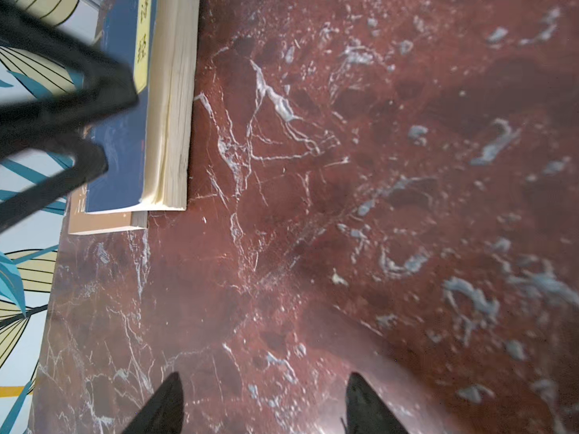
<question>Project the fingertip-to-book at [147, 28] vector onto the approach axis: how long is it in centimetres? Digits only.</question>
<answer>17.0</answer>
<question>Tell me how to nudge the arm so it's aiming right at the book at [147, 28]. [centimetres]</question>
<answer>left: 8.4 and up: 12.5</answer>
